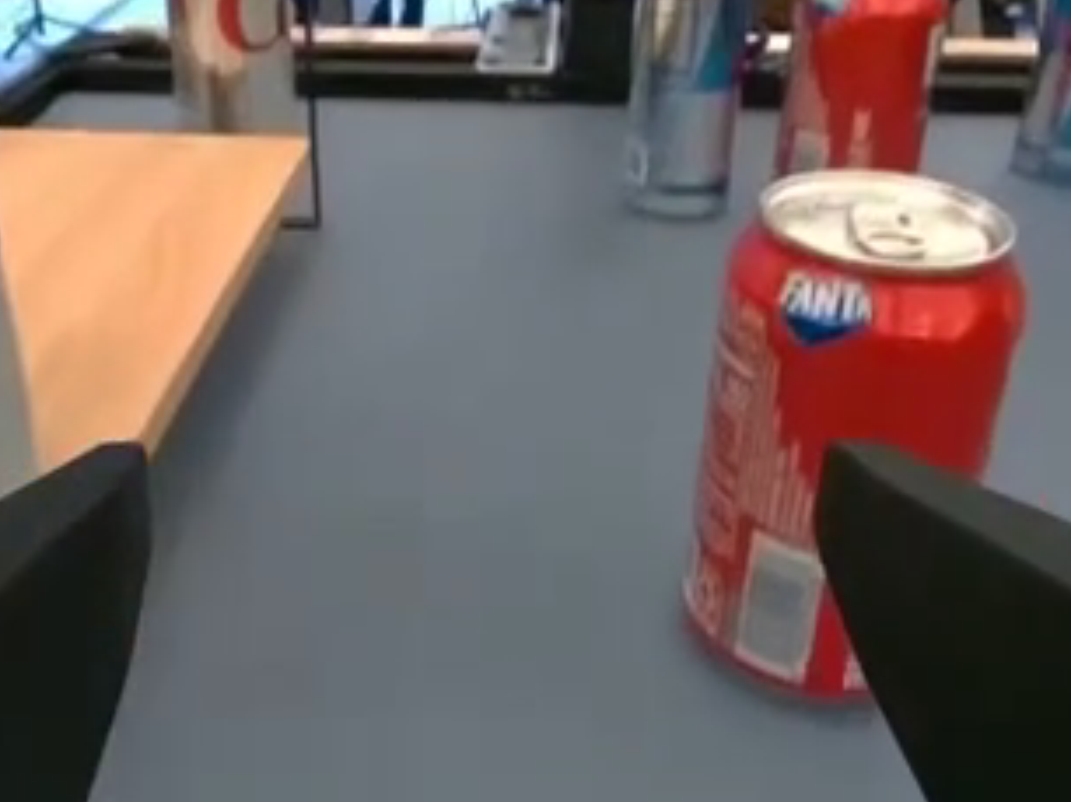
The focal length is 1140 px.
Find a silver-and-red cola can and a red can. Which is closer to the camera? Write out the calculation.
Silver-and-red cola can: pixel (239, 96), depth ≈ 58.4 cm
Red can: pixel (869, 316), depth ≈ 23.1 cm
Depths: 23.1 < 58.4
Answer: red can
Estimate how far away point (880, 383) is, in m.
0.234
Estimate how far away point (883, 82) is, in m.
0.496
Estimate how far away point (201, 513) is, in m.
0.361
